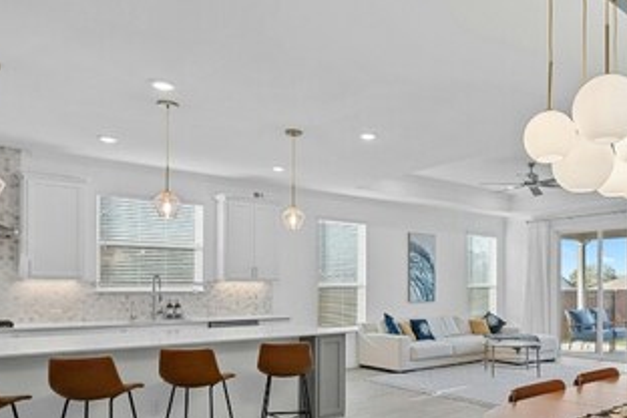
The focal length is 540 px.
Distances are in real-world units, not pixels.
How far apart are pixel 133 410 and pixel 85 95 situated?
2479 millimetres

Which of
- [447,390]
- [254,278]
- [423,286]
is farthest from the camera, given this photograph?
[423,286]

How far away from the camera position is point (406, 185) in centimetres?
850

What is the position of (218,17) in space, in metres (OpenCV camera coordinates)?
(-0.48, -1.05, 3.36)

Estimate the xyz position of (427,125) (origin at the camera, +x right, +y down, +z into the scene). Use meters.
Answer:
(1.10, -0.77, 5.10)

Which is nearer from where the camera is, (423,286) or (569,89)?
(569,89)

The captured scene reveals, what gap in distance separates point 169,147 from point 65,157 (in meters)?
1.35

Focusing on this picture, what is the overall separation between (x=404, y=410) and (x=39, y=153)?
4.89m

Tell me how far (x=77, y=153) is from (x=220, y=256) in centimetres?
197

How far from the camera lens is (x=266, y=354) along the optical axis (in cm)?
429

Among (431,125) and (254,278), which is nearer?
(431,125)

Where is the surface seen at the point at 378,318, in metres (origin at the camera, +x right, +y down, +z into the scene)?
(1.12, 1.83, 8.75)

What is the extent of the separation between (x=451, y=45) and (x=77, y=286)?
516cm

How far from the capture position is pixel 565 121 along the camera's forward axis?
84.4 inches

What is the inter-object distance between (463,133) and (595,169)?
3.24m

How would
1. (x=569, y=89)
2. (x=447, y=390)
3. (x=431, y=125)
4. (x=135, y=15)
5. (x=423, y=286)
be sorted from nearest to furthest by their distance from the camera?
1. (x=135, y=15)
2. (x=569, y=89)
3. (x=431, y=125)
4. (x=447, y=390)
5. (x=423, y=286)

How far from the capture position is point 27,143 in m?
6.44

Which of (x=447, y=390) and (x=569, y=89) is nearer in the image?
(x=569, y=89)

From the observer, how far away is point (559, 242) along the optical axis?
9.74 meters

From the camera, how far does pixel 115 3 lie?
3.30 m

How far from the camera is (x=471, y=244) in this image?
405 inches

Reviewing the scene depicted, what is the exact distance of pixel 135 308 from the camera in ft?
23.1

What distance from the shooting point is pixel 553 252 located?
9.69 metres
